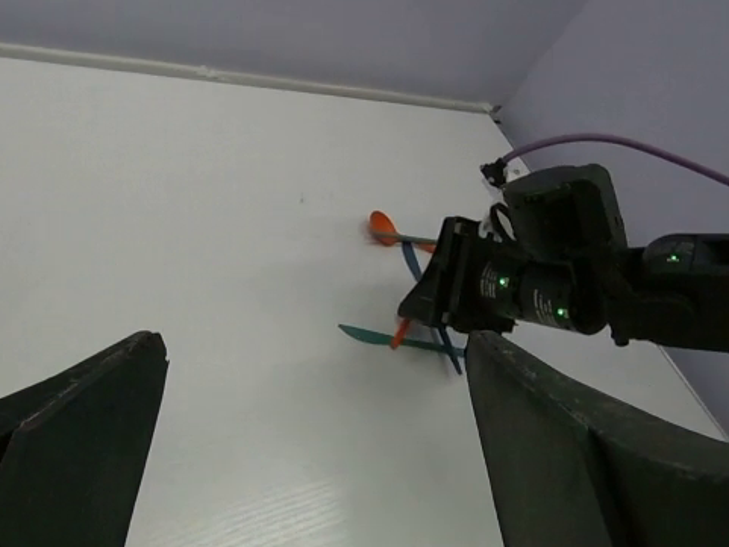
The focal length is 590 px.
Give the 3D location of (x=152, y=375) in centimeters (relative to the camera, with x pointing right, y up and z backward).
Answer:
(-5.0, -2.4, -13.8)

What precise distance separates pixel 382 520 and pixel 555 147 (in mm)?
728

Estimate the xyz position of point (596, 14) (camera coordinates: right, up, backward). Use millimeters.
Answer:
(354, 397, -918)

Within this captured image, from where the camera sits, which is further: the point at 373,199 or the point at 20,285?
the point at 373,199

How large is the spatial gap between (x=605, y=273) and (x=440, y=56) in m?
0.60

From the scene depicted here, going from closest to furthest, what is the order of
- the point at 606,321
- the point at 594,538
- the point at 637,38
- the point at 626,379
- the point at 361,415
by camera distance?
1. the point at 594,538
2. the point at 606,321
3. the point at 361,415
4. the point at 626,379
5. the point at 637,38

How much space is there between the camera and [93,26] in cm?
63.4

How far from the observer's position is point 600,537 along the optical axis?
0.251 ft

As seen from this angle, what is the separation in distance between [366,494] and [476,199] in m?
0.47

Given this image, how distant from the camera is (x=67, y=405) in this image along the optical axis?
3.74 inches

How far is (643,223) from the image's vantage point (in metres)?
0.88

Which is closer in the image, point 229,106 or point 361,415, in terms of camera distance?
point 361,415

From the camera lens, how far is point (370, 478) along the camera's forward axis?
0.48 meters

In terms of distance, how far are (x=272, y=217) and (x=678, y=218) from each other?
0.58 meters

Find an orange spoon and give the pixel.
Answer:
(381, 223)

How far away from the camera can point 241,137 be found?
0.67 metres

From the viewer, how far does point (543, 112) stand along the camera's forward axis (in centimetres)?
100.5

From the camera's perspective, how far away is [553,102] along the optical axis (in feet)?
3.23
